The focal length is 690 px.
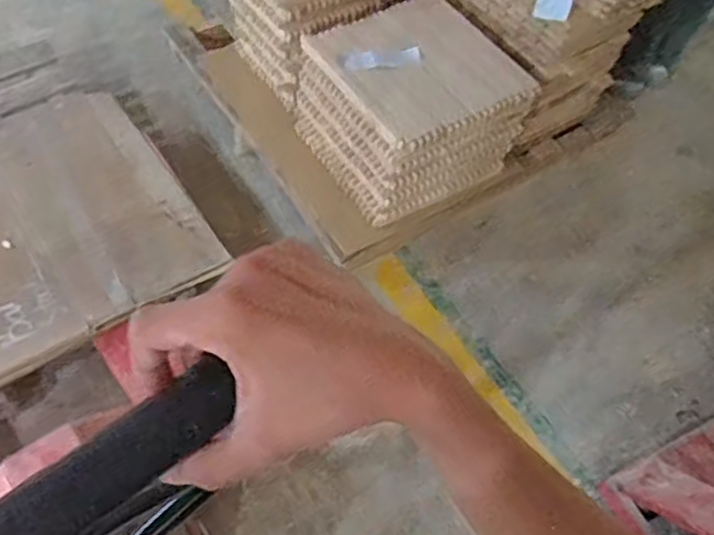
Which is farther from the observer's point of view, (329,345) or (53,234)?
(53,234)

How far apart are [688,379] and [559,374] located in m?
0.367

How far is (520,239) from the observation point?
1.965 m

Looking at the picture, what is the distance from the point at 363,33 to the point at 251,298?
1664mm

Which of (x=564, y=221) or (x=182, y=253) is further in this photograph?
(x=564, y=221)

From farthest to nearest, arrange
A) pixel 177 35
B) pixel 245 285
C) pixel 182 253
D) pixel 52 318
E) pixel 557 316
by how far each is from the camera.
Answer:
pixel 177 35
pixel 557 316
pixel 182 253
pixel 52 318
pixel 245 285

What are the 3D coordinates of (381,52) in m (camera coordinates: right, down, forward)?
(0.055, -0.533, 1.738)

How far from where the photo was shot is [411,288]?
1.840m

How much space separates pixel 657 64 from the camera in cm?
231.5

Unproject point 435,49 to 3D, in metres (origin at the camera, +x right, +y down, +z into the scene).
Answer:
(0.190, -0.544, 1.763)

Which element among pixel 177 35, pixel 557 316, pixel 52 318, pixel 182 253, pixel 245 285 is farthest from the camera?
pixel 177 35

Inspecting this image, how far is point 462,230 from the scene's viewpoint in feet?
6.277

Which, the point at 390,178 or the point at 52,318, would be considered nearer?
the point at 52,318

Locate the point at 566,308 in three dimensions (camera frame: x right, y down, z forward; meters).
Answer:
(0.558, 0.113, 1.903)

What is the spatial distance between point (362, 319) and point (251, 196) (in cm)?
180.7

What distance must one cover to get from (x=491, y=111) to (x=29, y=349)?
1.197m

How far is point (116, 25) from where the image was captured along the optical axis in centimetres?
232.1

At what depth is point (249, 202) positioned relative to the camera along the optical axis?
206.1cm

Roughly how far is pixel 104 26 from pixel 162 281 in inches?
48.32

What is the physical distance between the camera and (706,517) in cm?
135.2

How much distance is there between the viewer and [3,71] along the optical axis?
199.9 centimetres

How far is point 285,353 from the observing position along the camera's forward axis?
0.270m

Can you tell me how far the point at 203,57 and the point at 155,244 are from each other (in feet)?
2.687
